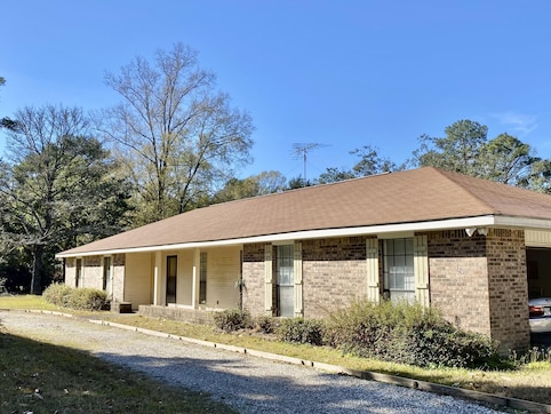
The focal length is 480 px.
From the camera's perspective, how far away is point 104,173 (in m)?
37.2

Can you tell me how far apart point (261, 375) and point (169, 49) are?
35682 millimetres

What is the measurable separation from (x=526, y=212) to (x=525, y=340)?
2582 millimetres

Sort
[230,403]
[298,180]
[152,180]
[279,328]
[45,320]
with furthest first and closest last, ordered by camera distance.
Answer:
1. [298,180]
2. [152,180]
3. [45,320]
4. [279,328]
5. [230,403]

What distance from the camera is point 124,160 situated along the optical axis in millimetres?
38604

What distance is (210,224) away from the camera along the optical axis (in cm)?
1939

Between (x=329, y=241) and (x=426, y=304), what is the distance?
325cm

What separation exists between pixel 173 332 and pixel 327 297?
515 cm

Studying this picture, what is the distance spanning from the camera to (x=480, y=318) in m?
9.28

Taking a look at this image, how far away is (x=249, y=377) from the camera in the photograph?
8.39 meters

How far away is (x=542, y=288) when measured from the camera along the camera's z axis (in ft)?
48.3

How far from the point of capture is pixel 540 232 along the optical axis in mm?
10458

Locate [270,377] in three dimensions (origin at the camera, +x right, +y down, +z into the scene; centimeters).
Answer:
(-9, 297, 839)

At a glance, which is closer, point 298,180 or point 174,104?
point 174,104

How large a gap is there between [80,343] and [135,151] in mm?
28060

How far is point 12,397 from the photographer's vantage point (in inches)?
245

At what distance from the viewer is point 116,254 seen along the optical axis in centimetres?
2306

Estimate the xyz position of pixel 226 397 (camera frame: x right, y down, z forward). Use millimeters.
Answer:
(-711, 2768, 7018)

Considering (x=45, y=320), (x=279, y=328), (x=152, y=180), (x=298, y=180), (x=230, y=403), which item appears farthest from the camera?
(x=298, y=180)

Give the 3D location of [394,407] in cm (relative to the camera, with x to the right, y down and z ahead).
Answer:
(159, 268, 648)

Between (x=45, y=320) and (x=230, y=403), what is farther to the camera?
(x=45, y=320)

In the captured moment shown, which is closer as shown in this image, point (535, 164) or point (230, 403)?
point (230, 403)

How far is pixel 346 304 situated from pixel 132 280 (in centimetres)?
1345
